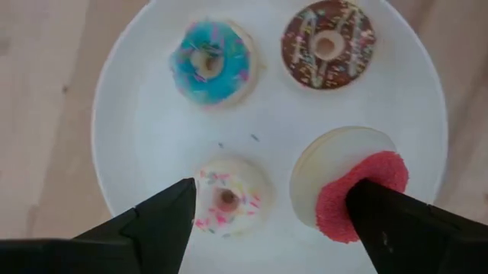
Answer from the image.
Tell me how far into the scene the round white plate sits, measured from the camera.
15.4cm.
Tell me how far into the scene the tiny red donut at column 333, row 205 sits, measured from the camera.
10.0cm.
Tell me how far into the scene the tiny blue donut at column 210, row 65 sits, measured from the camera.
14.2cm.
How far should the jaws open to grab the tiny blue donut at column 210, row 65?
5.0cm.
